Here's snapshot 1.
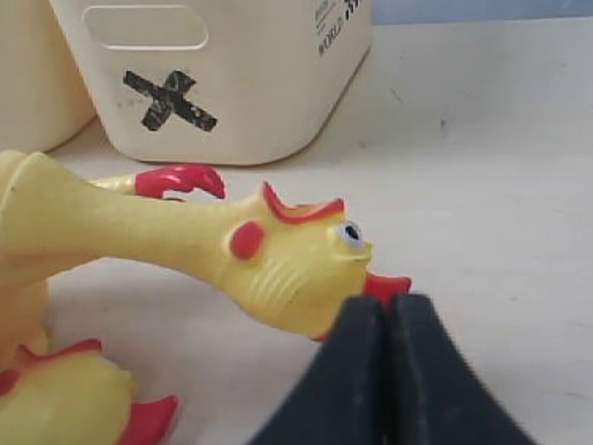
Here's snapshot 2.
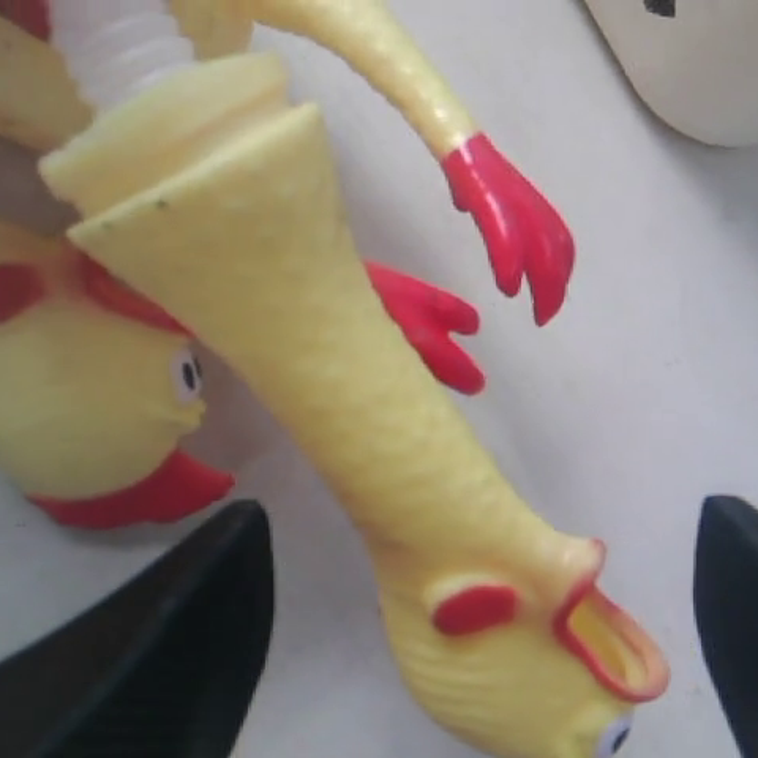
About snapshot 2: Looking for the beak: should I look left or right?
right
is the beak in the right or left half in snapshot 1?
left
